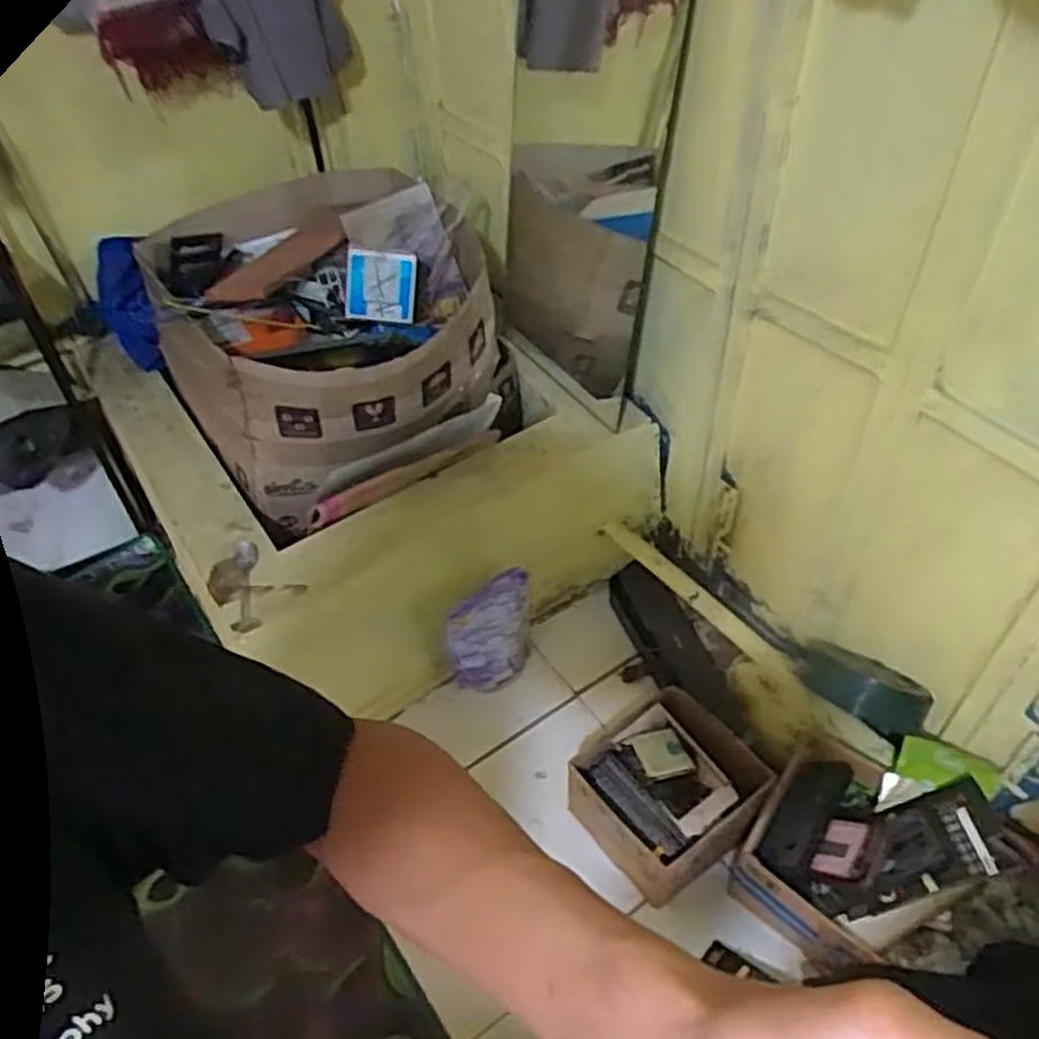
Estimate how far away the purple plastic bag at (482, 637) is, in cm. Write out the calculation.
Endpoints: (491, 578), (491, 692)
Physical size: about 17.1 cm
Size in the image = 692 - 578 = 114 px
Focal length: about 830 px
Depth = focal length * physical size / size in the image = 830 * 17.1 / 114 = 124.5 cm
